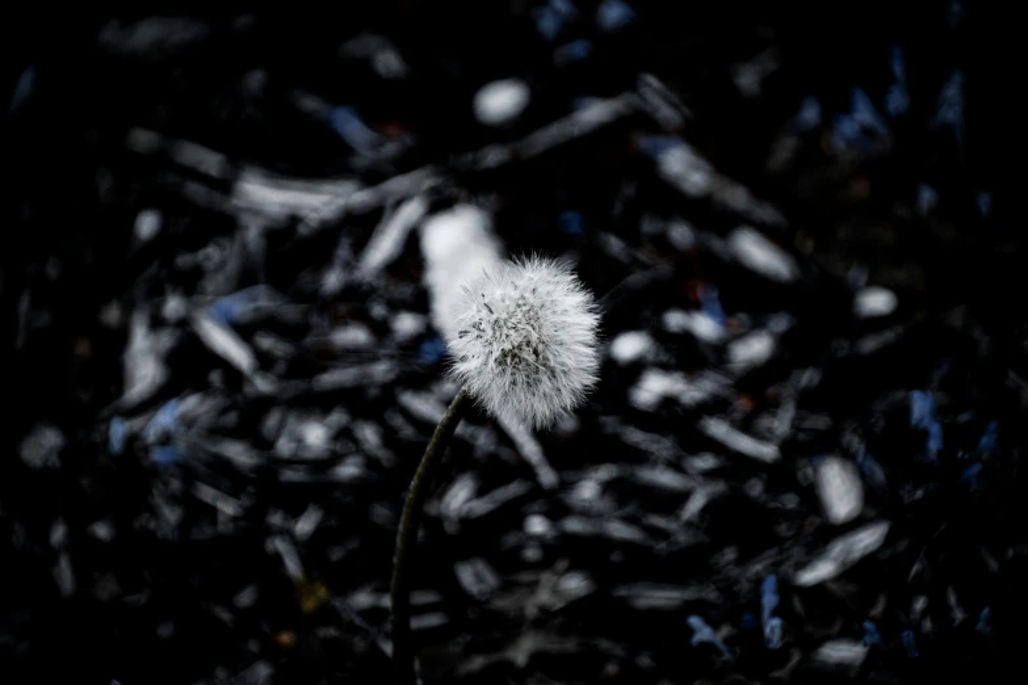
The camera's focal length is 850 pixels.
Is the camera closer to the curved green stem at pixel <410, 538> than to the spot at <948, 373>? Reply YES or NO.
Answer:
YES.
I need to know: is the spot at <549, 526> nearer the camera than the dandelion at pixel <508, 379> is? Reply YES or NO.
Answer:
NO.
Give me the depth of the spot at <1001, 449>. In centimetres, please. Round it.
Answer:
27 cm.
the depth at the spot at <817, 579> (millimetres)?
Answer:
272 mm.
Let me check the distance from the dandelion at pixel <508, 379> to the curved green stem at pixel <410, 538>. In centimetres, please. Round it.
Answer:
5 cm.
